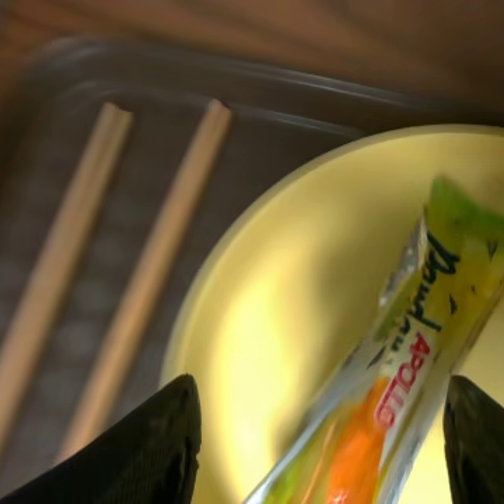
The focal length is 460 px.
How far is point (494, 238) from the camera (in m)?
0.160
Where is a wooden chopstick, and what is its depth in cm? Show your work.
Location: (79, 209)
Opposite edges: (20, 301), (54, 315)
Span in pixels = sqrt((54 - 20)**2 + (315 - 301)**2) = 37 px
Real span ~ 1.4 cm
Depth = focal length * real span / span in pixels = 460 * 1.4 / 37 = 17.4 cm
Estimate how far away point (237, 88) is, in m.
0.182
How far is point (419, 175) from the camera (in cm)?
16.0
